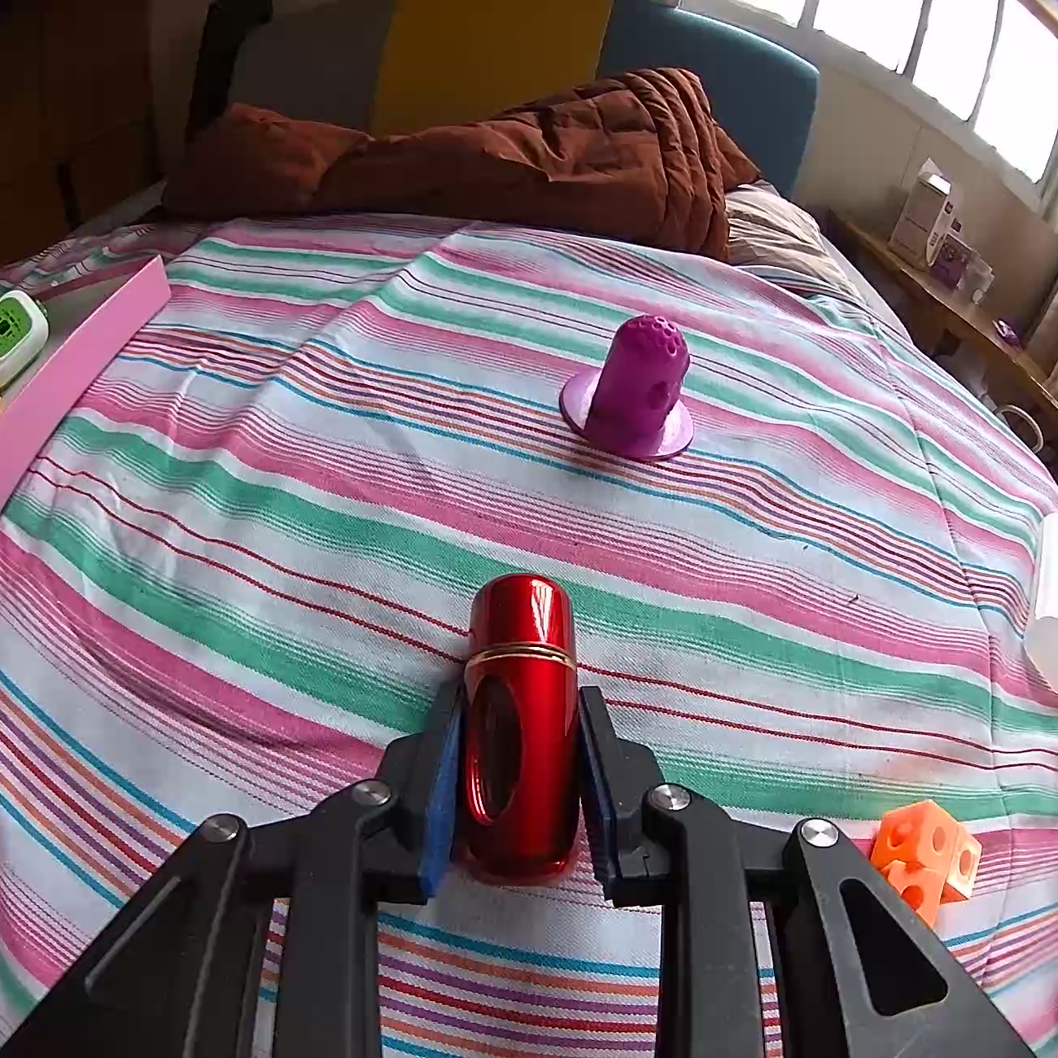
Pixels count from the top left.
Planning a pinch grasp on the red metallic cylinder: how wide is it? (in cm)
2.4
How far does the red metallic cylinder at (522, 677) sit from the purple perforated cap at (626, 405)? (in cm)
12.0
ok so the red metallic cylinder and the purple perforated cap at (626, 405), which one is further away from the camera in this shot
purple perforated cap
